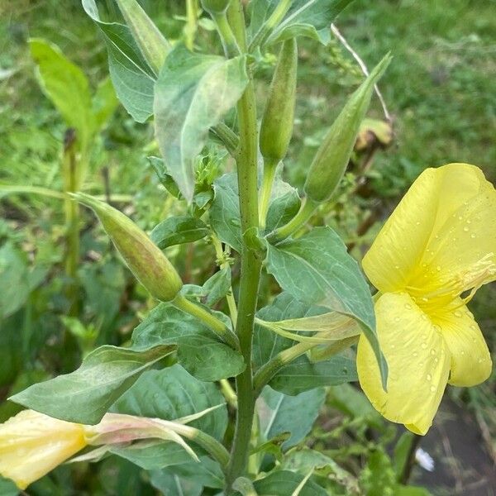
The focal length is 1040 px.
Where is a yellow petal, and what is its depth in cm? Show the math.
Position in the image: (404, 364)
Edge pixels: (398, 293), (414, 431)
Span in the image = √((414 - 398)² + (431 - 293)²) = 139 px
Real span ≈ 4.0 cm
Distance from the camera = focal length · real span / span in the image = 1040 · 4.0 / 139 = 29.9 cm
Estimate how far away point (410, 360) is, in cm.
29.5
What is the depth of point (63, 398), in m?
0.304
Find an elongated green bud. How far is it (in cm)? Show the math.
Position in the image: (341, 140)
Edge pixels: (312, 199), (388, 54)
Span in the image = √((388 - 312)² + (199 - 54)²) = 164 px
Real span ≈ 4.4 cm
Distance from the camera = focal length · real span / span in the image = 1040 · 4.4 / 164 = 27.9 cm
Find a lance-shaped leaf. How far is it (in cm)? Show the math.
Position in the image: (91, 384)
Edge pixels: (33, 409), (174, 346)
Span in the image = √((174 - 33)² + (409 - 346)²) = 154 px
Real span ≈ 4.6 cm
Distance from the camera = focal length · real span / span in the image = 1040 · 4.6 / 154 = 31.1 cm
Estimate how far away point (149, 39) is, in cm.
28.7
